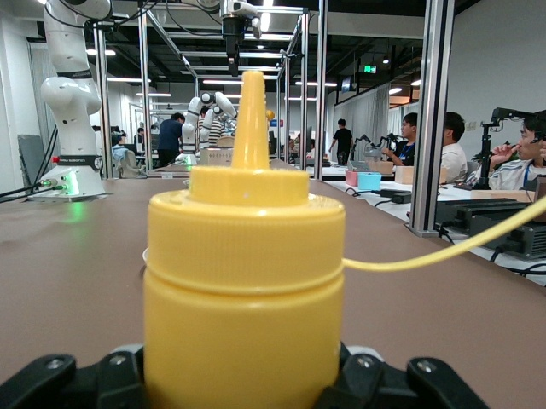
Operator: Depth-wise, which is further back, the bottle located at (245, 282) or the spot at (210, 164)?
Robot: The spot at (210, 164).
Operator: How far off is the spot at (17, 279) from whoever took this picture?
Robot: 44.6cm.
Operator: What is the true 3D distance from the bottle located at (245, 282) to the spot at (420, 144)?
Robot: 70.8cm.
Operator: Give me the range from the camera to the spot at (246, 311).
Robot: 8.3cm.
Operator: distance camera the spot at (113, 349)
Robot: 29.6cm.
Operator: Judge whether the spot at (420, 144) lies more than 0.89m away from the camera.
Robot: No.
